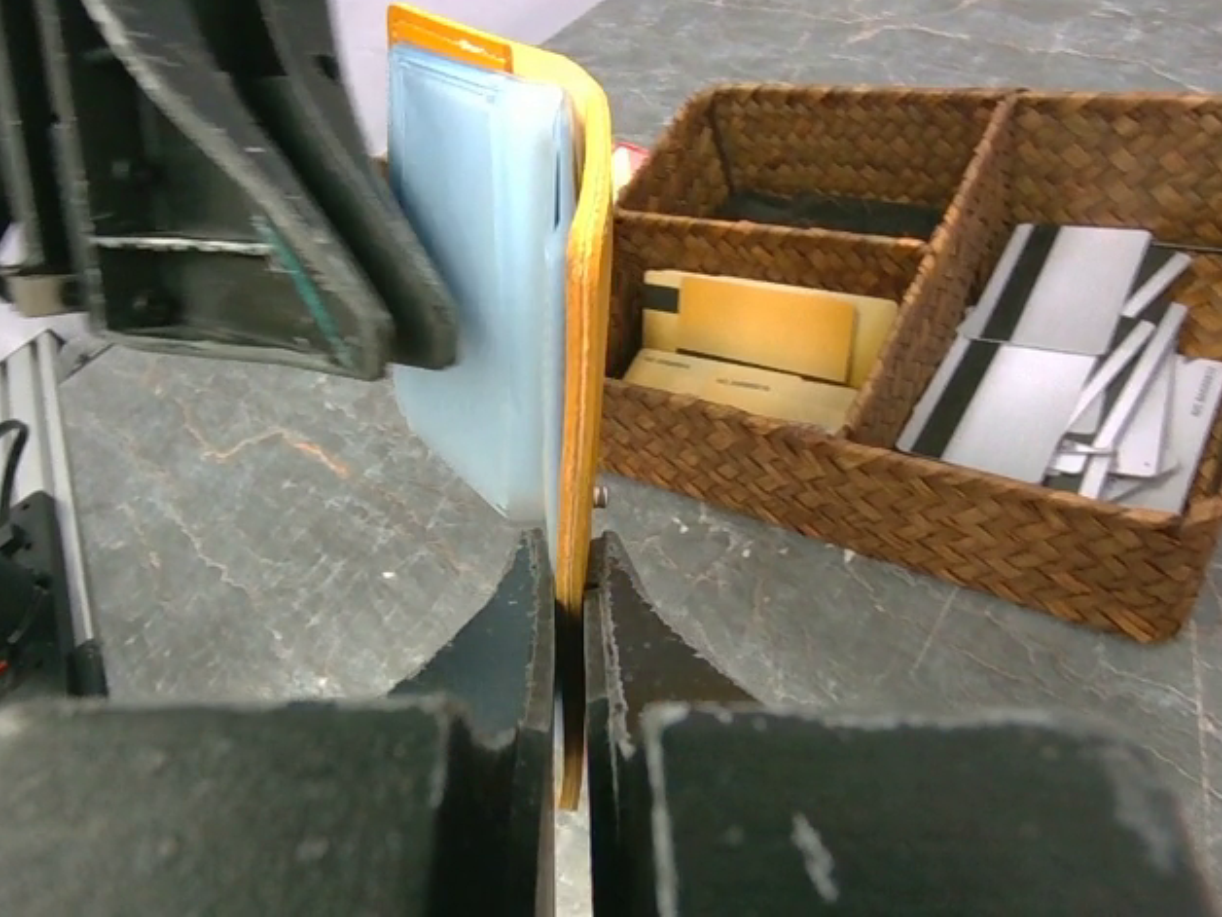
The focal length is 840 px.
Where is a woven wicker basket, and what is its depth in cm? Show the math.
Pixel: (1203, 168)
Opposite edges: (882, 558), (999, 93)
Size in pixels = sqrt((999 - 882)^2 + (558 - 93)^2) = 479 px
Actual size: about 20.0 cm
Distance from the camera = focal length * actual size / size in pixels = 840 * 20.0 / 479 = 35.1 cm
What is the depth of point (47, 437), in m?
0.607
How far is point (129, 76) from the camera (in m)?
0.180
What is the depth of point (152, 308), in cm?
19.1
